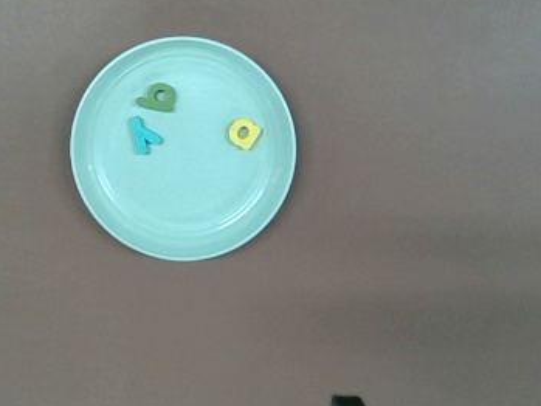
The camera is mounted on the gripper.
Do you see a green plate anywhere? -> yes
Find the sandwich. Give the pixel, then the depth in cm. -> No sandwich in view, so I can't say.
